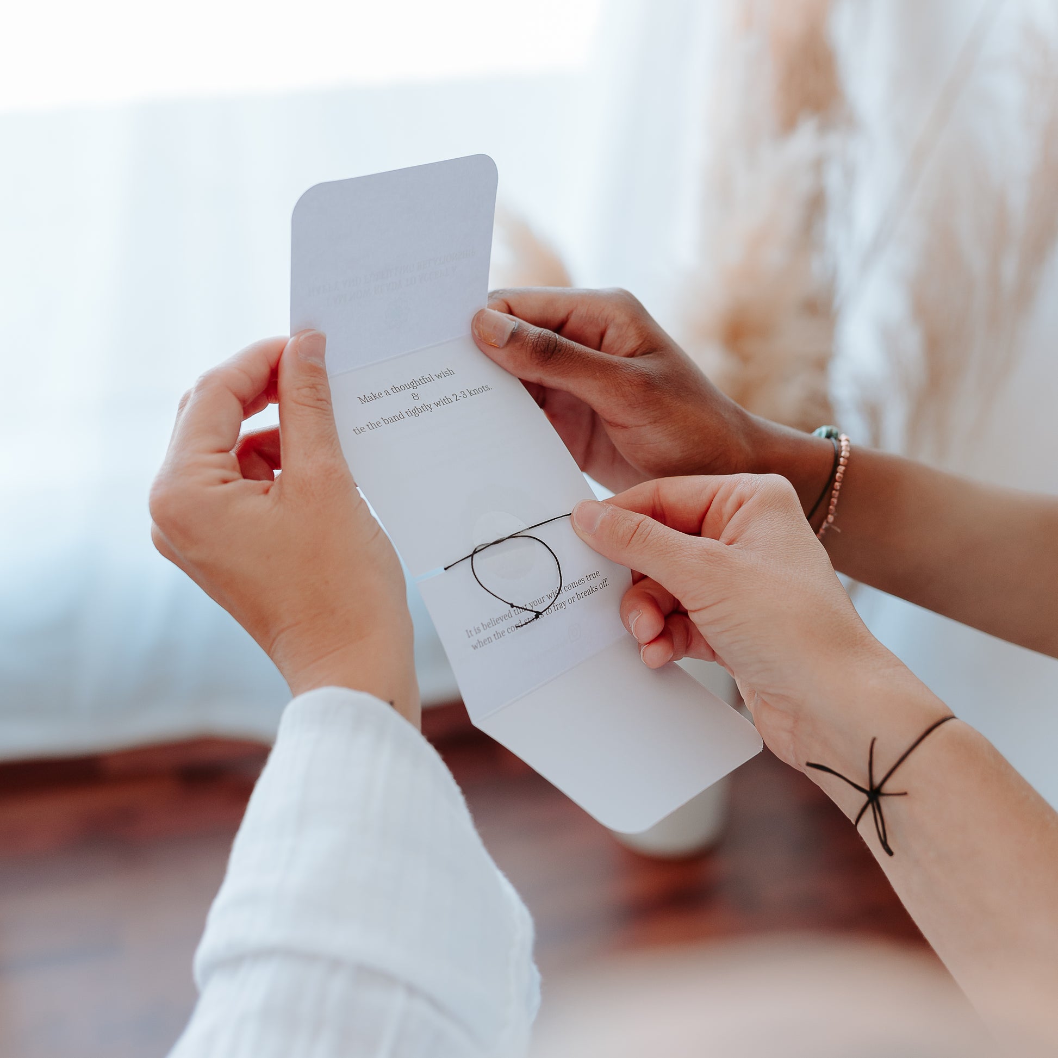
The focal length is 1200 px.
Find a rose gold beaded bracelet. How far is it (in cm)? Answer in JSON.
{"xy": [837, 484], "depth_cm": 52.1}
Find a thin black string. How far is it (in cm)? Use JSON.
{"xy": [877, 787], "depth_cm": 38.7}
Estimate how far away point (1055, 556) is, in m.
0.502
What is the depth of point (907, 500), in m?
0.521
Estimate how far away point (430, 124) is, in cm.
60.7
